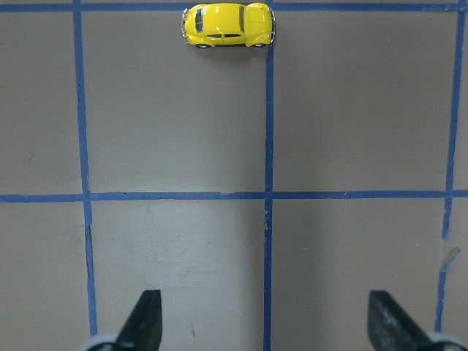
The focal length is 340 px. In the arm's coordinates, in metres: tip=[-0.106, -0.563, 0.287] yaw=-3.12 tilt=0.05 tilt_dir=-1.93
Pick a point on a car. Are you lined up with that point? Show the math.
Car: at (223, 23)
Spot straight below the gripper: (243, 204)
Error right in the image ≈ -0.020 m
Error up in the image ≈ 0.219 m
Image right, in the arm's axes = (cos(yaw), sin(yaw)) = (cos(-3.12), sin(-3.12)) = (-1.000, -0.022)
Image up, in the arm's axes = (-sin(yaw), cos(yaw)) = (0.022, -1.000)
Move = error right × image right + error up × image up = -0.020 × (-1.000, -0.022) + 0.219 × (0.022, -1.000) = (0.025, -0.219) m
Target = tip + move = (-0.106, -0.563) + (0.025, -0.219) = (-0.081, -0.782) m
Length of the move = √(0.025² + (-0.219)²) = 0.220 m
Lined up (within 0.02 m)? 0.220 ≥ 0.02, so no
